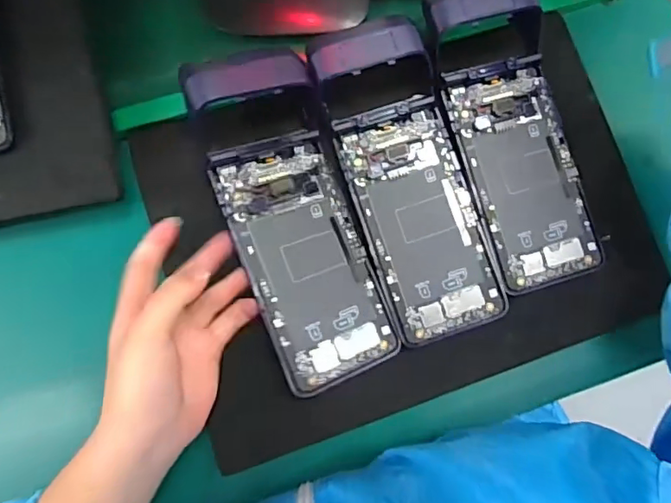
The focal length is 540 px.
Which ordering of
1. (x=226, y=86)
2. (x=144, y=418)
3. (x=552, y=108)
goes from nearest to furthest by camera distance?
1. (x=144, y=418)
2. (x=226, y=86)
3. (x=552, y=108)

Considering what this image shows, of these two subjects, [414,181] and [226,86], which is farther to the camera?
[414,181]

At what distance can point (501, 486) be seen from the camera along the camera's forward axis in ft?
0.89

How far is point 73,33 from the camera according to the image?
1.225 ft

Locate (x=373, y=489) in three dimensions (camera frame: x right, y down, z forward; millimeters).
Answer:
(23, 129, 304)

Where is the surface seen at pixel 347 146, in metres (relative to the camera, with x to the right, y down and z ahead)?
(0.010, -0.076, 0.385)

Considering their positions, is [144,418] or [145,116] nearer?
[144,418]

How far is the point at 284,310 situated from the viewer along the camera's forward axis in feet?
1.17

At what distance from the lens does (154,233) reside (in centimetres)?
37.0

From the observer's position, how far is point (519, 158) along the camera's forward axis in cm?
37.8

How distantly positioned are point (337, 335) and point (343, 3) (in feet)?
0.81

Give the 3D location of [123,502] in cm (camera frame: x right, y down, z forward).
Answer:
(-11.2, 13.6, 32.4)

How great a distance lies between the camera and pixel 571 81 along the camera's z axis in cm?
39.3

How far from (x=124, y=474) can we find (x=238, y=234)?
146 mm

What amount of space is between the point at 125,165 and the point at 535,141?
294 millimetres

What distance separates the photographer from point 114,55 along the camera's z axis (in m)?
0.39

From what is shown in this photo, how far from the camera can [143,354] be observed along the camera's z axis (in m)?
0.30

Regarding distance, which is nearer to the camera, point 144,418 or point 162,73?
point 144,418

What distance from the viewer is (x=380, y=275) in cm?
37.6

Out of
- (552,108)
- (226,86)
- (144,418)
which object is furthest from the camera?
(552,108)

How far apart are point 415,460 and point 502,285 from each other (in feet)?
0.43

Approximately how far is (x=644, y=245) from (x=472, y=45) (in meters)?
0.20

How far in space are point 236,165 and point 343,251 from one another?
0.09 m
